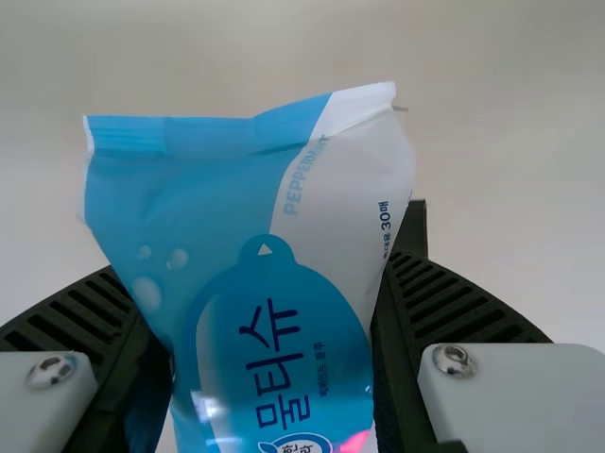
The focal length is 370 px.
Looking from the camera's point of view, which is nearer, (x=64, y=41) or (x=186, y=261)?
(x=186, y=261)

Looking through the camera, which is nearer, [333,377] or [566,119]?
[333,377]

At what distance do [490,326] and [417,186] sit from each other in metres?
0.152

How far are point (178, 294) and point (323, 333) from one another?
0.035 m

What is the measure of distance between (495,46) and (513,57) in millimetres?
13

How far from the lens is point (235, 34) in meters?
0.204

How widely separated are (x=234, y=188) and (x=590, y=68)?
0.819ft

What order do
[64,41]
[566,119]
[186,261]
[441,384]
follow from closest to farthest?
[441,384], [186,261], [64,41], [566,119]

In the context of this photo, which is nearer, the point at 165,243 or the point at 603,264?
the point at 165,243

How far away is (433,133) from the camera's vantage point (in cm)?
22.0

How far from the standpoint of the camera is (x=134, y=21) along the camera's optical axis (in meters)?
0.198

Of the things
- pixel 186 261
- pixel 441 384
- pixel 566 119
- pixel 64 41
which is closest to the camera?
pixel 441 384

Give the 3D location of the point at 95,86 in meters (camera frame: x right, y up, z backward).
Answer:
(-0.114, 0.074, -0.201)

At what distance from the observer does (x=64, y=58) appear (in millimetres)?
198

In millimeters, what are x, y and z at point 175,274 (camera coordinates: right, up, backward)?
(-28, -12, -82)

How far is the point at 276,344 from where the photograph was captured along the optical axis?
86 millimetres

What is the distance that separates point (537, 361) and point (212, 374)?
0.218 ft

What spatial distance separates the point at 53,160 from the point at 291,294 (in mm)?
188

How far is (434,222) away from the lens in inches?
8.94

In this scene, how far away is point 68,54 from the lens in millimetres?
198

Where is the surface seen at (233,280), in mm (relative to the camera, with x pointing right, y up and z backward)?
(-16, -13, -82)

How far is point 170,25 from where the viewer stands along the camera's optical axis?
200 millimetres

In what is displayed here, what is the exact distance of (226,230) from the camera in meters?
0.082
